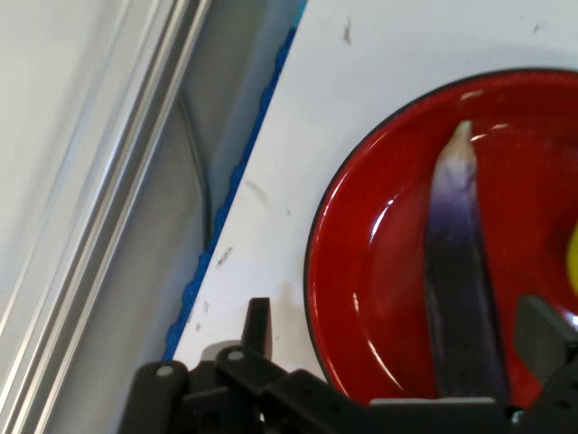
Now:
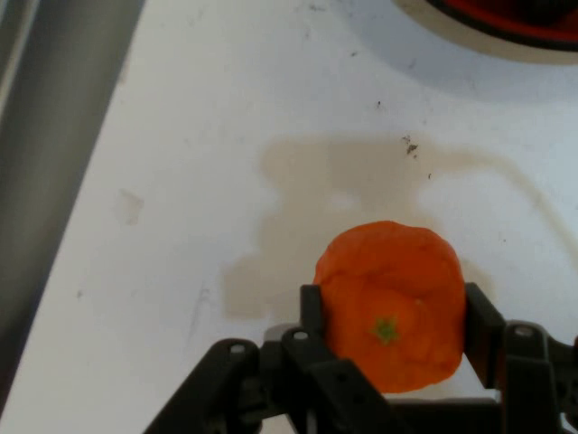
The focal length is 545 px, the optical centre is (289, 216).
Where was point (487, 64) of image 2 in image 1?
out of view
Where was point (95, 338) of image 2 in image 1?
out of view
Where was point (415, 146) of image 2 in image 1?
out of view
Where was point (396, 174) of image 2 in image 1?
out of view
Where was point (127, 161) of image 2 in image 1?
out of view
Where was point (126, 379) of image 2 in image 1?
out of view
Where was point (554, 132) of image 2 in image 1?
out of view
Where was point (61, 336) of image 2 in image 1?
out of view
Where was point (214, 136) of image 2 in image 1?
out of view
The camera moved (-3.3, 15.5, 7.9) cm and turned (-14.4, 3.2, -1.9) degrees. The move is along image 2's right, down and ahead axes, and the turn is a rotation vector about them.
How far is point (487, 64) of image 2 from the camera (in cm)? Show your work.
In image 1: out of view, so can't triangulate
Depth: about 29.4 cm
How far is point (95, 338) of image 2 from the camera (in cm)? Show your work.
In image 1: out of view, so can't triangulate
Depth: about 37.4 cm
